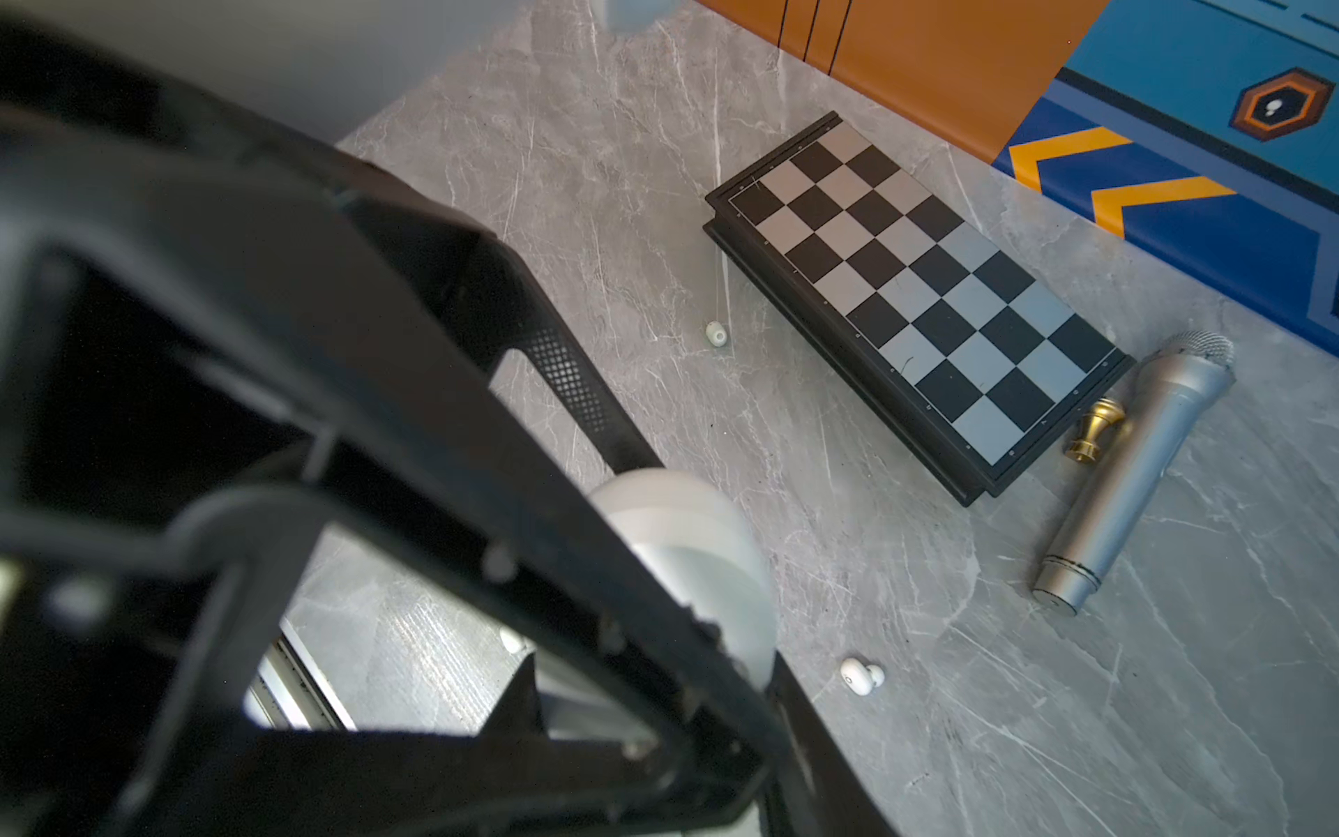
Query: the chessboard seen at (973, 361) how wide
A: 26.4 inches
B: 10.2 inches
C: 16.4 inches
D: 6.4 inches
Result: D
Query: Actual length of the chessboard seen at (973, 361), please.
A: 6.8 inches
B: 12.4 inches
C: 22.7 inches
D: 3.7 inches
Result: B
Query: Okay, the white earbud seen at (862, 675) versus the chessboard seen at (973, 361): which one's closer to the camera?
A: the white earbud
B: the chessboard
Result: A
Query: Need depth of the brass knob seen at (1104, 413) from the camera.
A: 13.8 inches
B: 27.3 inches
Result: A
